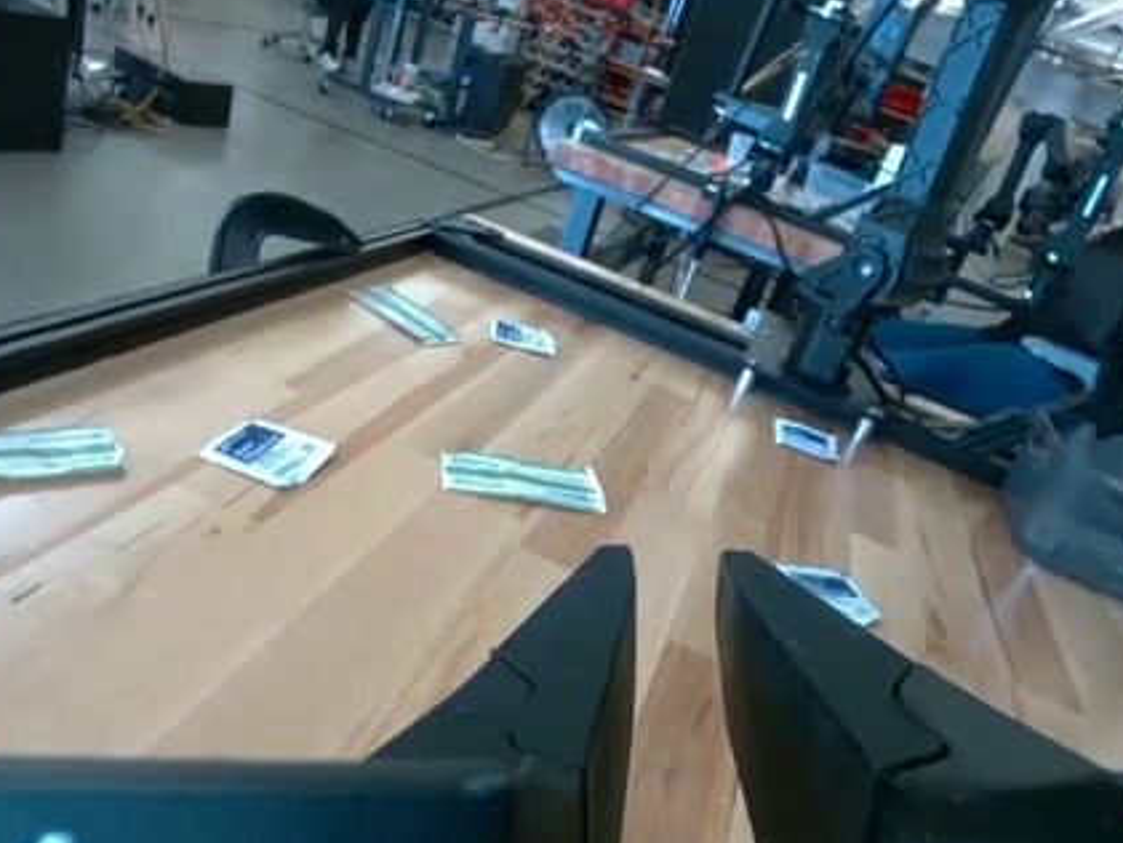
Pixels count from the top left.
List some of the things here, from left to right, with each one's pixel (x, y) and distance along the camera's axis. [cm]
black chair: [241, 233], 64.3 cm
white blue packet: [273, 454], 42.2 cm
white blue packet: [505, 332], 68.1 cm
white blue packet: [788, 433], 68.8 cm

